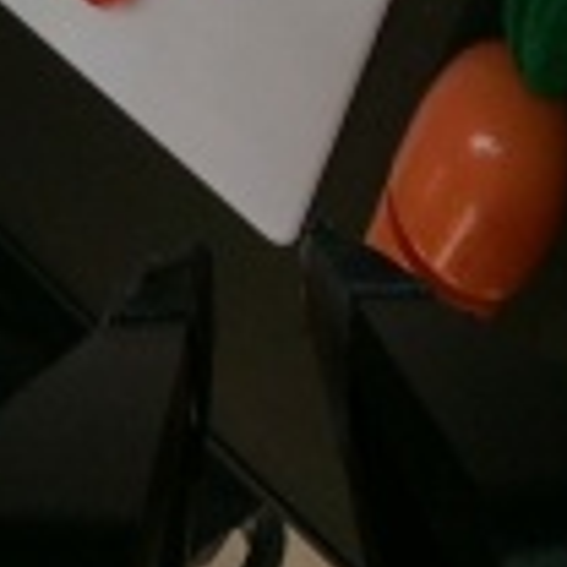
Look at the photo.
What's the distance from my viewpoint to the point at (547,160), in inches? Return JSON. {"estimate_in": 7.3}
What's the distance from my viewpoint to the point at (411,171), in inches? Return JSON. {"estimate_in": 7.7}
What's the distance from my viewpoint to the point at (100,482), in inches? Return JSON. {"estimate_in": 3.1}
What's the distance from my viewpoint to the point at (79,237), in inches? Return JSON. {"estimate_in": 13.2}
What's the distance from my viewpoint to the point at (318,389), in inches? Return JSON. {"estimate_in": 11.8}
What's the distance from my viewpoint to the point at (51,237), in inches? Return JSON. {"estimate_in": 13.6}
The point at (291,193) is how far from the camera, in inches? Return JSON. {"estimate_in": 10.2}
